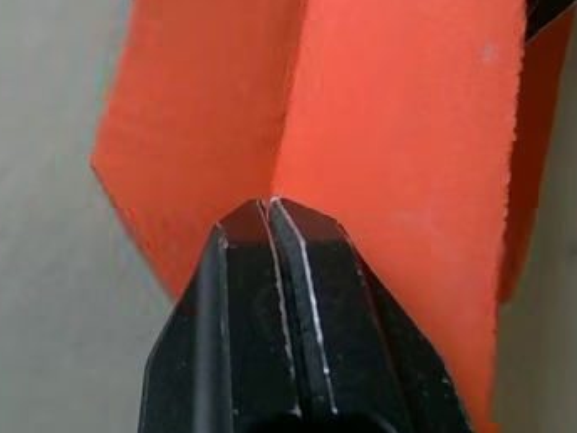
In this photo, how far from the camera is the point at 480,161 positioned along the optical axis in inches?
3.51

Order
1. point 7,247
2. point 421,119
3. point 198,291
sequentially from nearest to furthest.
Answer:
1. point 198,291
2. point 421,119
3. point 7,247

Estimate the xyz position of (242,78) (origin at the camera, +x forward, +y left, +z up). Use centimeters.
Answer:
(12.2, 0.9, 2.6)

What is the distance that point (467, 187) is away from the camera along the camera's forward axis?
0.291 ft

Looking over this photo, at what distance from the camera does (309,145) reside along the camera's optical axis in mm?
111

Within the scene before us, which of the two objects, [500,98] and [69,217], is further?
[69,217]

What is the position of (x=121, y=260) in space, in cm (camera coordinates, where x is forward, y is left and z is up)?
(11.7, 3.0, -0.8)

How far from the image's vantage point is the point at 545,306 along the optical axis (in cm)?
12.4

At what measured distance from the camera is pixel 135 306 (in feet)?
0.375

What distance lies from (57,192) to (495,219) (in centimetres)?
7.8

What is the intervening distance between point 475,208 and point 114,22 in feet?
0.292

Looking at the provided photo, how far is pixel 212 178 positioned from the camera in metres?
0.116

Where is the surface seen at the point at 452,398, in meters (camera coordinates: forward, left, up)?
(0.065, -0.015, -0.017)

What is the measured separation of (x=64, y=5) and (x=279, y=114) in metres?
0.059

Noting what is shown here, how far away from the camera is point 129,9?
0.138 metres

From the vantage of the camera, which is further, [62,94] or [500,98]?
[62,94]

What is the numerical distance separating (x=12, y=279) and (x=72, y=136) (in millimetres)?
30

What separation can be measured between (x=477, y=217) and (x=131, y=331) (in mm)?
60

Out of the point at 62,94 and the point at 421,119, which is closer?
the point at 421,119

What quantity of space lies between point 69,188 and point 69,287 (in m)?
0.019

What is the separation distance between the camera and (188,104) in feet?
0.398

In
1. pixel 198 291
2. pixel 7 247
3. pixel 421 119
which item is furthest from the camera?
pixel 7 247

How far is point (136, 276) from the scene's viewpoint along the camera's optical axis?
0.380ft
